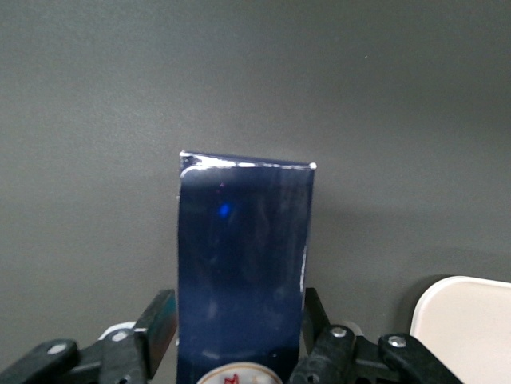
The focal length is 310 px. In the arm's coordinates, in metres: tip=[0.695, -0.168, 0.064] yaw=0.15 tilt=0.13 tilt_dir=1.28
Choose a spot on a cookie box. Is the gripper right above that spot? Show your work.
Cookie box: pixel (241, 265)
Where the gripper would land: (234, 295)
Offset right in the picture ≈ 0.003 m
Offset up in the picture ≈ 0.032 m
Picture right, in the arm's axes = (cos(yaw), sin(yaw)) = (cos(0.15), sin(0.15)) = (0.989, 0.149)
Picture up, in the arm's axes = (-sin(yaw), cos(yaw)) = (-0.149, 0.989)
Move = offset right × picture right + offset up × picture up = 0.003 × (0.989, 0.149) + 0.032 × (-0.149, 0.989) = (-0.002, 0.032) m
Goal = tip + move = (0.695, -0.168) + (-0.002, 0.032) = (0.693, -0.136) m
Distance to move = √((-0.002)² + 0.032²) = 0.032 m
Lined up (within 0.02 m)? 0.032 ≥ 0.02, so no
